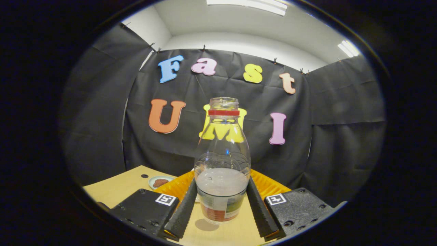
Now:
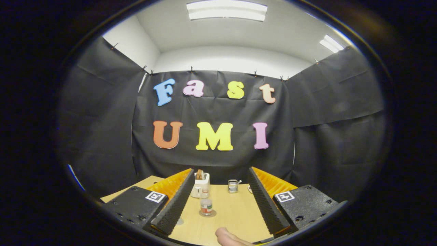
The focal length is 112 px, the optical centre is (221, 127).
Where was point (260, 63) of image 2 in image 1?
[279, 55]
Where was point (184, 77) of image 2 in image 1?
[195, 55]
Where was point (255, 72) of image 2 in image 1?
[275, 59]
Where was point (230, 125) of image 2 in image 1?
[244, 112]
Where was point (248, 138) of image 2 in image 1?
[264, 129]
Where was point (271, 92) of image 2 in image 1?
[292, 82]
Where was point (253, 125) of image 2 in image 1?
[271, 115]
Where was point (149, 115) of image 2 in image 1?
[148, 92]
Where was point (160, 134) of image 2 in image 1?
[158, 115]
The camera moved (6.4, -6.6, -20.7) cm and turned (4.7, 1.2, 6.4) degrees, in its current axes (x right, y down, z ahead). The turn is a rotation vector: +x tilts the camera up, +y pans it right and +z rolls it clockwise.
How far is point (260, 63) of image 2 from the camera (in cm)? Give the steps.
In image 1: (279, 55)
Lens distortion: too large to triangulate
Depth ~ 137.5 cm
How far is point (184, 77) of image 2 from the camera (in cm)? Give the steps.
In image 1: (195, 55)
Lens distortion: too large to triangulate
Depth ~ 120.1 cm
